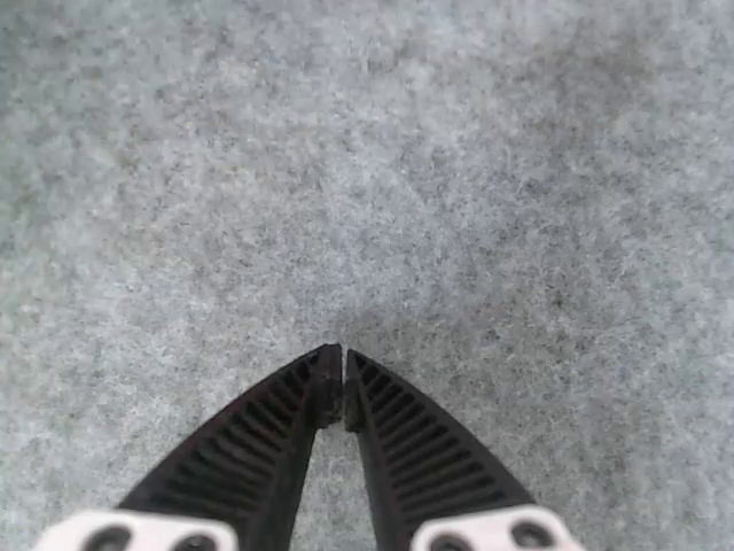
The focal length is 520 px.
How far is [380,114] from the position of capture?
0.146 metres

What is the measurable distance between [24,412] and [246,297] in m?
0.065

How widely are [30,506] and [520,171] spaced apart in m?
0.159

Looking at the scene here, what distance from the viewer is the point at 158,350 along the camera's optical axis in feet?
0.455

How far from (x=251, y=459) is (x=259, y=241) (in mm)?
69

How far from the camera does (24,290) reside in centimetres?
14.0

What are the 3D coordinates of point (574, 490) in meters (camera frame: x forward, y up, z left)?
(0.136, -0.056, -0.051)

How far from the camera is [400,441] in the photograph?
9.7 cm

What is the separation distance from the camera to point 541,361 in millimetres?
139

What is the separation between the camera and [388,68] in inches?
5.82

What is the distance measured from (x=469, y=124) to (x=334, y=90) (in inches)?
1.56

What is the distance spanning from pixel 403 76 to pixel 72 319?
113 millimetres

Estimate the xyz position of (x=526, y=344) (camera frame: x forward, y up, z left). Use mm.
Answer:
(139, -19, -40)

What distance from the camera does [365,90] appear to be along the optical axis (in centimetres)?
14.7

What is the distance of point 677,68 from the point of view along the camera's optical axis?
0.148 m

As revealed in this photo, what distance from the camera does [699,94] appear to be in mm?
147

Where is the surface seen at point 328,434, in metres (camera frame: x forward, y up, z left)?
(0.137, -0.042, 0.013)

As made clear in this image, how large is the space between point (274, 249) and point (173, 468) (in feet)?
0.231
